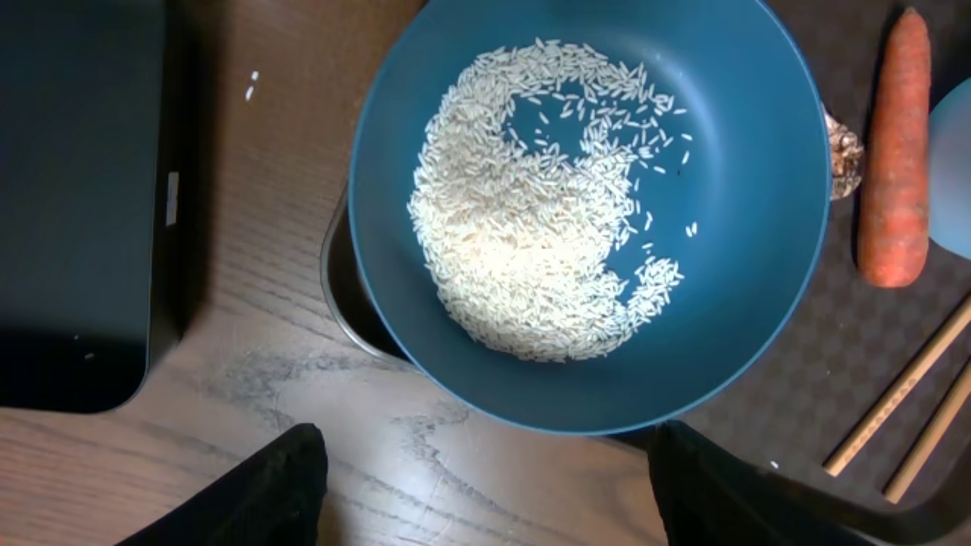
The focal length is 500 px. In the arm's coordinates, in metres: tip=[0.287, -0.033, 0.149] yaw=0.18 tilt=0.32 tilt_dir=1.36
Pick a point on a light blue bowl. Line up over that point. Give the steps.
Light blue bowl: pixel (713, 46)
Where the gripper would land: (450, 296)
Gap right in the image ≈ 0.115 m
Gap up in the image ≈ 0.113 m
Image right, in the arm's axes = (cos(yaw), sin(yaw)) = (cos(0.18), sin(0.18)) = (0.984, 0.179)
Image up, in the arm's axes = (-sin(yaw), cos(yaw)) = (-0.179, 0.984)
Move = gap right · image right + gap up · image up = 0.115 · (0.984, 0.179) + 0.113 · (-0.179, 0.984) = (0.093, 0.132) m
Goal = tip + move = (0.287, -0.033) + (0.093, 0.132) = (0.380, 0.099) m
Length of the move = √(0.093² + 0.132²) = 0.161 m
Lined up already (within 0.02 m)? 0.161 ≥ 0.02, so no
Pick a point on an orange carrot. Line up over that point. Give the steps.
Orange carrot: pixel (891, 249)
Where the gripper would land: (450, 296)
Gap right in the image ≈ 0.226 m
Gap up in the image ≈ 0.023 m
Image right, in the arm's axes = (cos(yaw), sin(yaw)) = (cos(0.18), sin(0.18)) = (0.984, 0.179)
Image up, in the arm's axes = (-sin(yaw), cos(yaw)) = (-0.179, 0.984)
Move = gap right · image right + gap up · image up = 0.226 · (0.984, 0.179) + 0.023 · (-0.179, 0.984) = (0.218, 0.063) m
Goal = tip + move = (0.287, -0.033) + (0.218, 0.063) = (0.505, 0.030) m
Length of the move = √(0.218² + 0.063²) = 0.227 m
Lined up already (within 0.02 m)? 0.227 ≥ 0.02, so no
